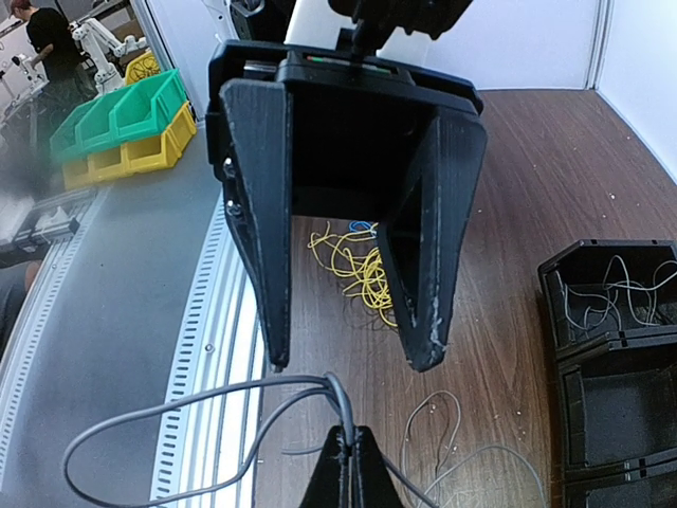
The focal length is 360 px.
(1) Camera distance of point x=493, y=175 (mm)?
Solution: approximately 525 millimetres
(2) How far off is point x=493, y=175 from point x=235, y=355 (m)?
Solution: approximately 0.457 metres
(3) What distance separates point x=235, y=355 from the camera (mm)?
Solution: approximately 408 millimetres
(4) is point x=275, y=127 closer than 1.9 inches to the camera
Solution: no
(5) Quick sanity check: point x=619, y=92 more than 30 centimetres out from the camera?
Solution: yes
